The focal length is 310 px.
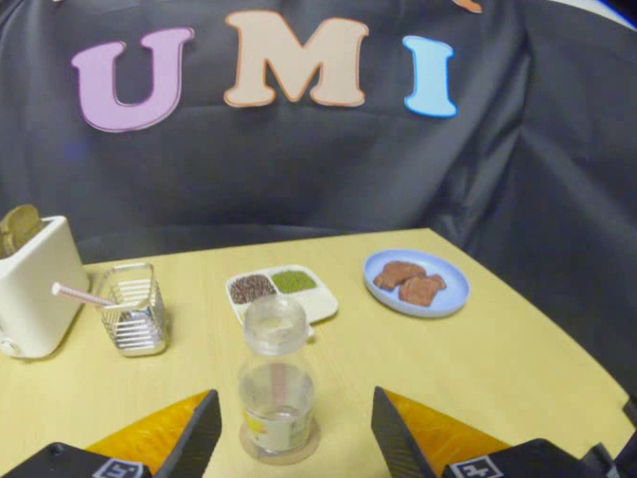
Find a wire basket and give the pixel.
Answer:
[135,314]

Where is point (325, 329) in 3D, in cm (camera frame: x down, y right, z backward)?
(14.5, 1.0, -41.8)

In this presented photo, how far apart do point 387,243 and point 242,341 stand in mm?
458

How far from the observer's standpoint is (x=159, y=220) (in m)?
0.695

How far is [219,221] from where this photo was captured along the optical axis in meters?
0.748

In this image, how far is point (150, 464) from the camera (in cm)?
6.0

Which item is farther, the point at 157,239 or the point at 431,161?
the point at 431,161

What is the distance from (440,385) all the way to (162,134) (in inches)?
29.97

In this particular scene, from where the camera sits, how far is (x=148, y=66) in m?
0.525

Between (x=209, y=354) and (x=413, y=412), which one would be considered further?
(x=209, y=354)

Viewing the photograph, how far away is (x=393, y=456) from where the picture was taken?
8.8cm

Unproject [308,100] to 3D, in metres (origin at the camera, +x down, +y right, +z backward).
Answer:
(-0.387, -0.022, -0.687)

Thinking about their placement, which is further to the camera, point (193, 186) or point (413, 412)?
point (193, 186)

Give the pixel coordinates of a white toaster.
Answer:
[24,298]

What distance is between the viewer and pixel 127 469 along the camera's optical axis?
0.163 feet

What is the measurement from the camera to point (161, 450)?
6.9 cm

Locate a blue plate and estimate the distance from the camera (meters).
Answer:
[450, 298], 0.489 meters

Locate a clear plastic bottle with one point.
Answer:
(276, 379)

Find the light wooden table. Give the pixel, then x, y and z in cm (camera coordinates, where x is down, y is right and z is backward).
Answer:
(525, 369), at (20.0, 30.1, -33.2)

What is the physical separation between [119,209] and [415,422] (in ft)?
2.554

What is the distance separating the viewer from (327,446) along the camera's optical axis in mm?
242

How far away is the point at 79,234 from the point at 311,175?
0.628m

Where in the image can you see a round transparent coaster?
[281, 457]
